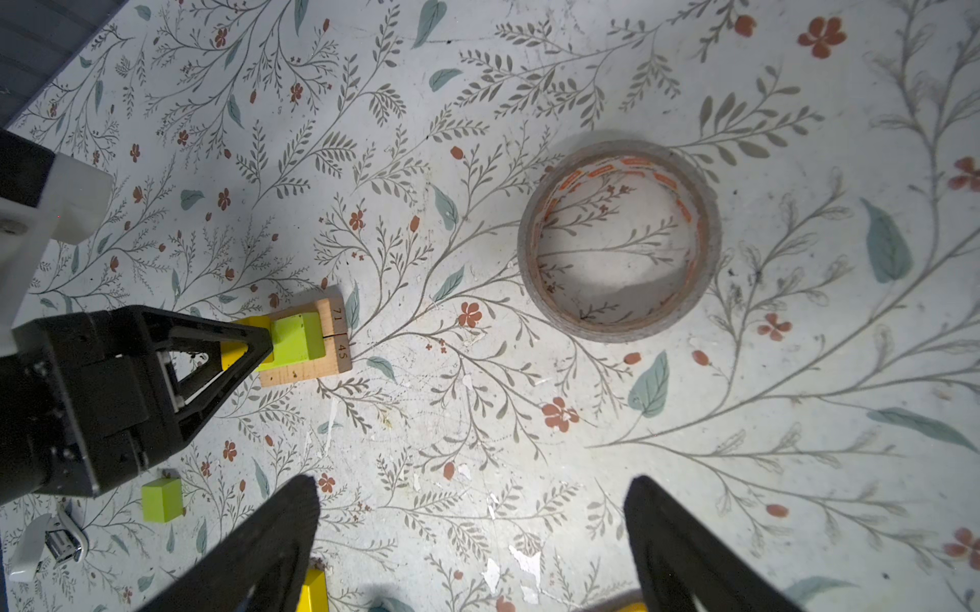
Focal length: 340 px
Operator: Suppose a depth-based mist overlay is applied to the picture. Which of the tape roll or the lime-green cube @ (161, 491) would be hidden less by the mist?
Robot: the tape roll
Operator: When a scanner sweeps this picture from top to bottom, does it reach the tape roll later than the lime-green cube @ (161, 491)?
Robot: no
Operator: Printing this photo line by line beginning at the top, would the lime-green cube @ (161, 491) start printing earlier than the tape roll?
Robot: no
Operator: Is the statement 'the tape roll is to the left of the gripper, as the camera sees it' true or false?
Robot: false
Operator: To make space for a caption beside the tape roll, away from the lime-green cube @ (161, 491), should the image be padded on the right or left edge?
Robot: right
